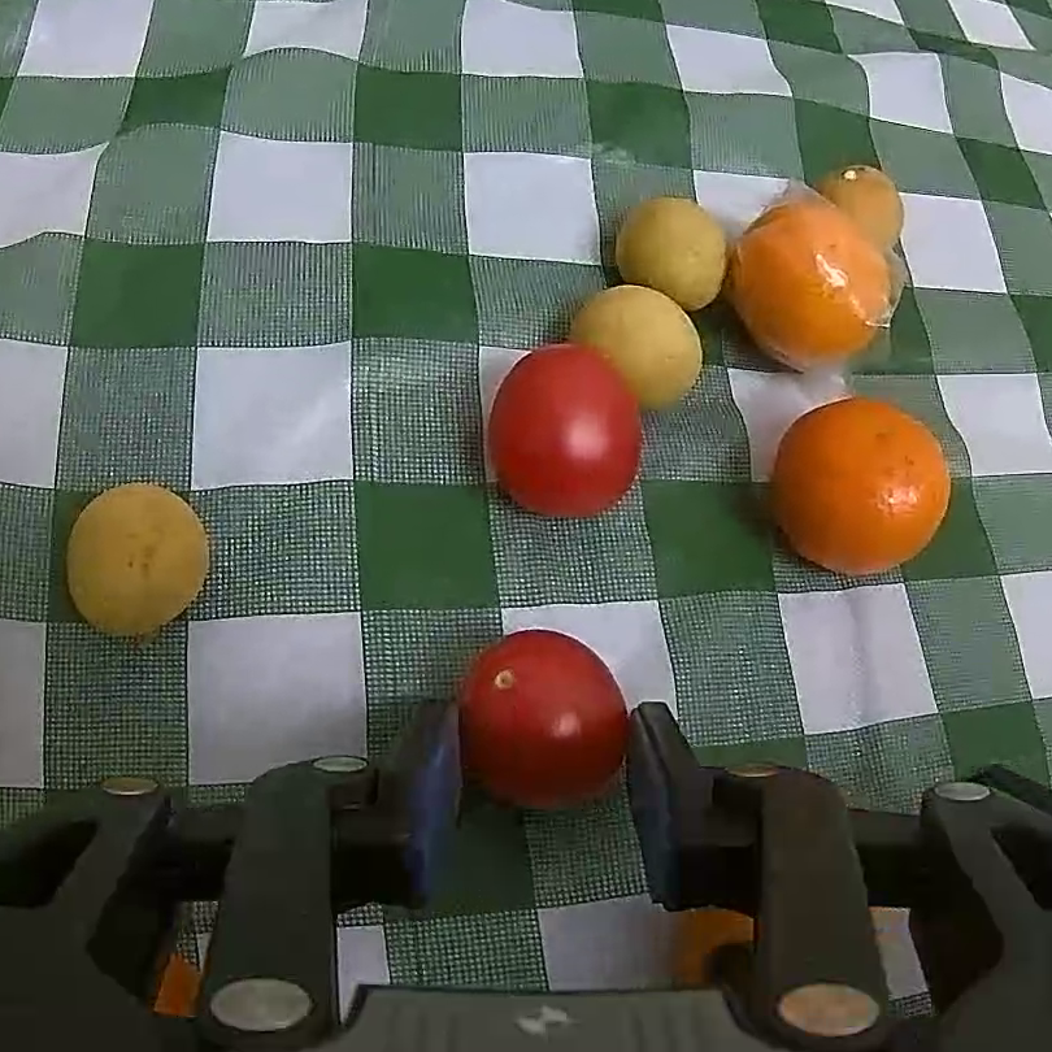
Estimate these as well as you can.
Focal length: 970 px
* **object width the red tomato located at column 565, row 424:** 3.0 cm
* **camera-to-orange located at column 861, row 482 distance:** 19.0 cm
* **depth of the red tomato located at column 565, row 424:** 18.3 cm
